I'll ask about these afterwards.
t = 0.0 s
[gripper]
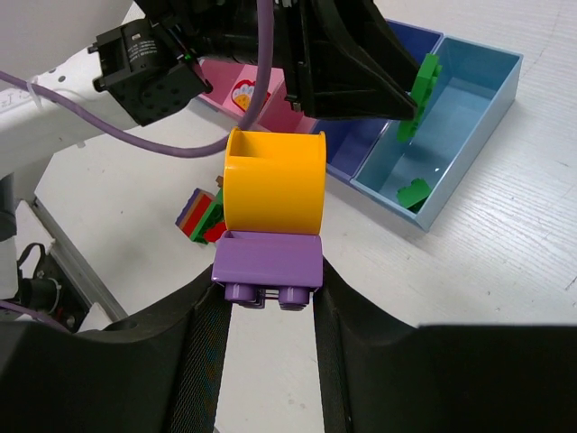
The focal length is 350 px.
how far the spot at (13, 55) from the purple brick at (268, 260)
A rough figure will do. Around 89 cm.
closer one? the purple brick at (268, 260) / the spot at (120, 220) The purple brick at (268, 260).
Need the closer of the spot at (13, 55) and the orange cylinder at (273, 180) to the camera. The orange cylinder at (273, 180).
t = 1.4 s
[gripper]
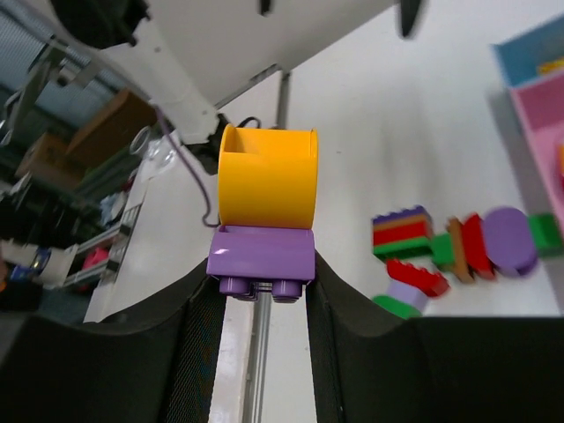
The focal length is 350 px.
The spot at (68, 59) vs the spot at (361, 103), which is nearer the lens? The spot at (361, 103).
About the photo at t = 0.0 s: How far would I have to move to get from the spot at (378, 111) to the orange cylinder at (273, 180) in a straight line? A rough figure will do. Around 20 cm.
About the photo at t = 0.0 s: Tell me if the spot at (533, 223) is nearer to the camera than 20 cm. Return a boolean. False
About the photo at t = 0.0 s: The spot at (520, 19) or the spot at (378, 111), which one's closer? The spot at (378, 111).
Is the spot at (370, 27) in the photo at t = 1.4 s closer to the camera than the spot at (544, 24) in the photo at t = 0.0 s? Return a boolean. False
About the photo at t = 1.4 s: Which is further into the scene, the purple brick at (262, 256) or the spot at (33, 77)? The spot at (33, 77).
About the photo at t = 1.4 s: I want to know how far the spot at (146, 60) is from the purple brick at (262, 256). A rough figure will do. Around 43 cm.
